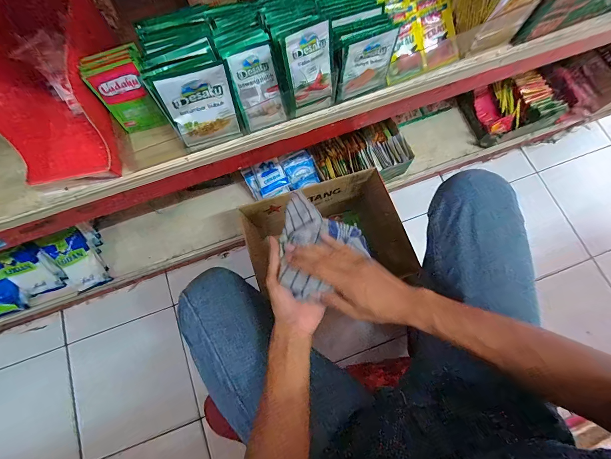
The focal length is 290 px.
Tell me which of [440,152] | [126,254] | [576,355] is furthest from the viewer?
[440,152]

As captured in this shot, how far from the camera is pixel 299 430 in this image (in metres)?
0.35

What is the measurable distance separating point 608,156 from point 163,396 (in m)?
1.64

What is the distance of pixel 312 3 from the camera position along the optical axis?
1.201 ft

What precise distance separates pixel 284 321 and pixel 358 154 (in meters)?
0.55

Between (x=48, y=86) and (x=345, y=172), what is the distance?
59.4 cm

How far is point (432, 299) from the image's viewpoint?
386mm

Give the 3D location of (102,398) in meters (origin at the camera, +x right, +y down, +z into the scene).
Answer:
(-0.568, 0.472, 0.819)

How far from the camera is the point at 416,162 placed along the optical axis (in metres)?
0.90

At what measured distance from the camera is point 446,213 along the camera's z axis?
0.44m

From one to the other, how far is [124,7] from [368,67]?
1.360 feet

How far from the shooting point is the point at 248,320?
17.72 inches

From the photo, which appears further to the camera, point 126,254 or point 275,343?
point 126,254

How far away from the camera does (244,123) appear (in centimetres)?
41.4

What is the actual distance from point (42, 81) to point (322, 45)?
390 mm

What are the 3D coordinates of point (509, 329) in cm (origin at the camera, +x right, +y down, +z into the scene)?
(24.5, 12.0, 35.1)

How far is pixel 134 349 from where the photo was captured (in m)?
0.94

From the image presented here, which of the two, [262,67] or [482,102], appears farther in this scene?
[482,102]

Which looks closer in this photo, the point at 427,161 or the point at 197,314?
the point at 197,314

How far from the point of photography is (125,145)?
410mm

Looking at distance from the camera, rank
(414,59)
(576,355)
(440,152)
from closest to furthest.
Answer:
(576,355) → (414,59) → (440,152)

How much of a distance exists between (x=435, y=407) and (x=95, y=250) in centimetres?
85.6

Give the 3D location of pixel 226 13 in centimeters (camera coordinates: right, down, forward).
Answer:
(-9.6, -26.1, 35.4)
